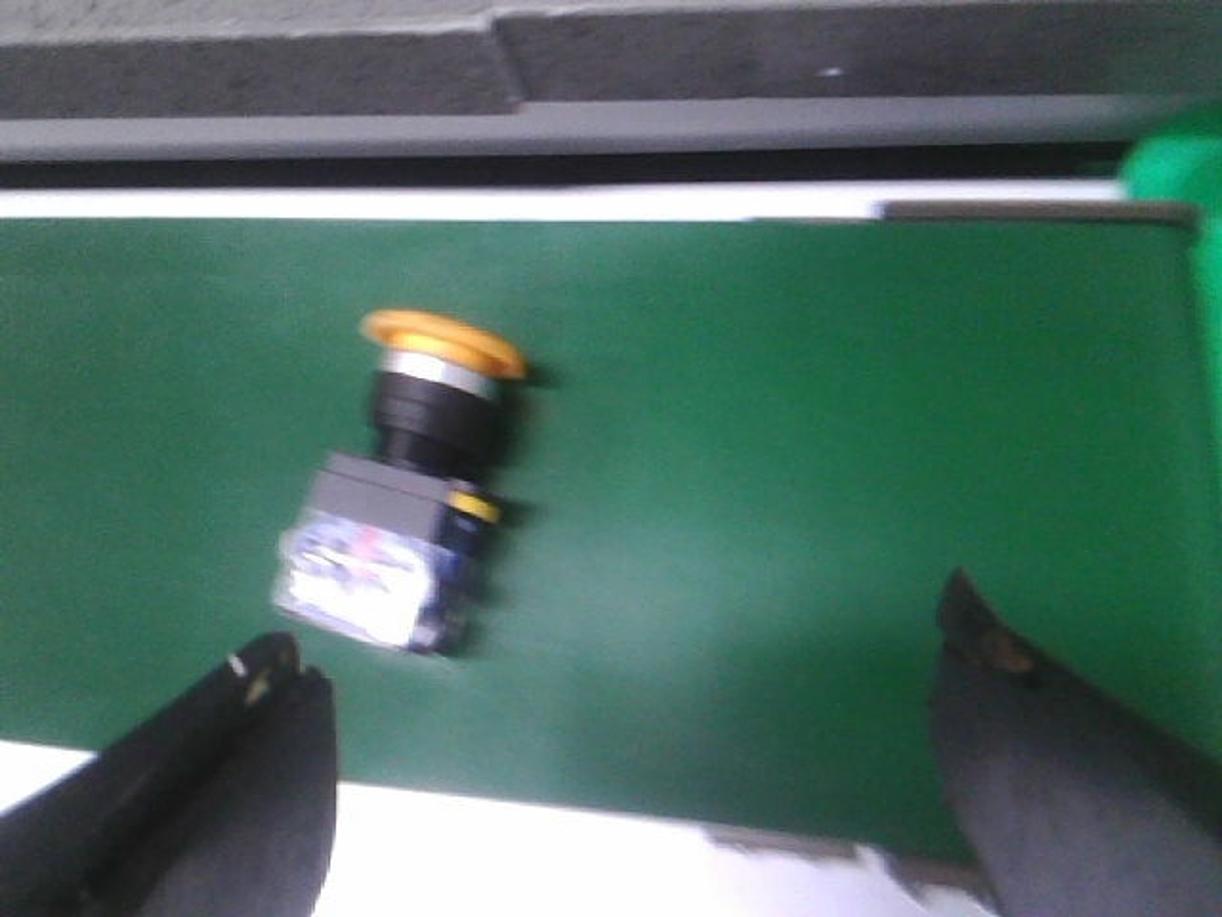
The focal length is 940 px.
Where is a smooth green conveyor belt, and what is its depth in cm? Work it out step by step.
Pixel: (787, 421)
Opposite edges: (609, 809), (611, 225)
Apparent size = √((611 - 609)² + (809 - 225)²) = 584 px
Physical size ≈ 14.6 cm
Depth = focal length × physical size / apparent size = 940 × 14.6 / 584 = 23.5 cm
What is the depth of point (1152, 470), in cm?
21.6
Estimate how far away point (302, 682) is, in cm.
10.8
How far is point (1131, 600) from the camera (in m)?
0.21
